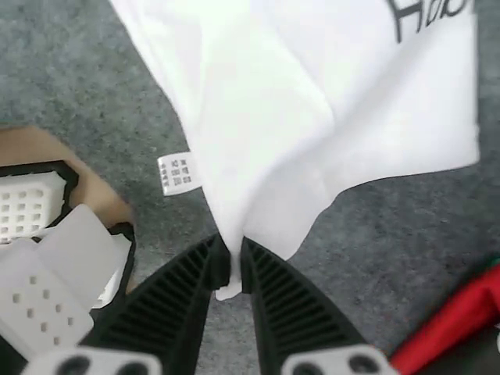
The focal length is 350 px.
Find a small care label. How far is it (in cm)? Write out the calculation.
Position in the image: (176, 173)
Edge pixels: (175, 153), (182, 192)
Apparent size = sqrt((182 - 175)**2 + (192 - 153)**2) = 40 px
Physical size ~ 2.4 cm
Depth = focal length * physical size / apparent size = 350 * 2.4 / 40 = 21.0 cm
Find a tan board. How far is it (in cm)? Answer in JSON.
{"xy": [47, 156], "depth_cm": 21.3}
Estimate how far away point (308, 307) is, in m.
0.095
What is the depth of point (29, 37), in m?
0.181
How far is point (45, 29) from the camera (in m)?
0.178
